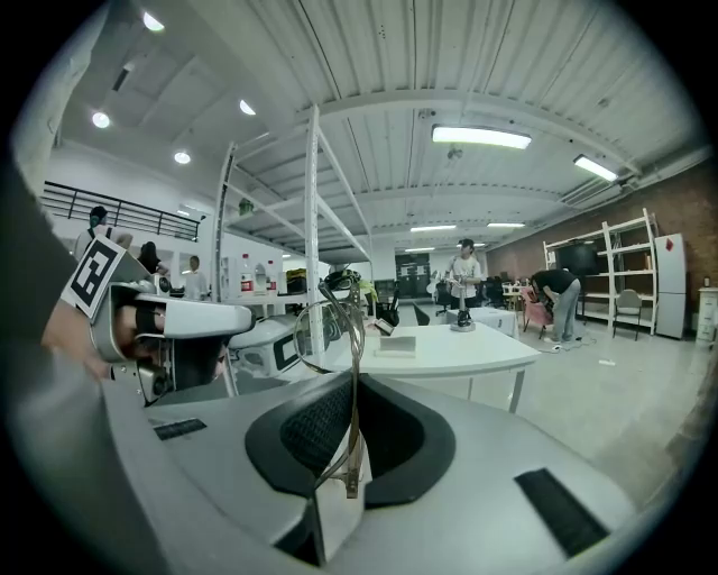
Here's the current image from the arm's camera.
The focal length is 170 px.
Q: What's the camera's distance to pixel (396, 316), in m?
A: about 2.838 m
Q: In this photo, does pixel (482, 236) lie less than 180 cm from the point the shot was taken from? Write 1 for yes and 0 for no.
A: 0
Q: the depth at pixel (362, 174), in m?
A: about 2.422 m
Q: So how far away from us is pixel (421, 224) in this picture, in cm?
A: about 439.8 cm
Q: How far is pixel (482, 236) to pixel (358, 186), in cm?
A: about 408.7 cm
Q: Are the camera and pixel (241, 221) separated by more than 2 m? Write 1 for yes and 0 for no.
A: 0
